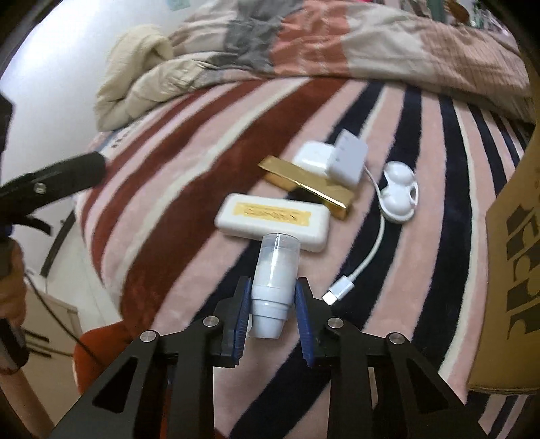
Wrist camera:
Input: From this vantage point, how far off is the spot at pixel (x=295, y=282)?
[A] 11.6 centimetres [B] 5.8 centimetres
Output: [A]
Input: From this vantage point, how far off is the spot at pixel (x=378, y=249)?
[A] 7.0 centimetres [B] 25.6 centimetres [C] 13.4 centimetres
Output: [C]
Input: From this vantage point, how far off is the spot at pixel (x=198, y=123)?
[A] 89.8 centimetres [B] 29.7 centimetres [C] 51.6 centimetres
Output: [B]
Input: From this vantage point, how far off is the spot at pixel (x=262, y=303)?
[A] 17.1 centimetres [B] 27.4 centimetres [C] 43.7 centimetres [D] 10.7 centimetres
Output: [D]
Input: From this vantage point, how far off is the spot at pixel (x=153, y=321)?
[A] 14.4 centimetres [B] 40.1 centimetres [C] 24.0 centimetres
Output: [A]
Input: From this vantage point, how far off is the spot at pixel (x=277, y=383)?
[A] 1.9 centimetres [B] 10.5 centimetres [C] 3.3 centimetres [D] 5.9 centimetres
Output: [B]
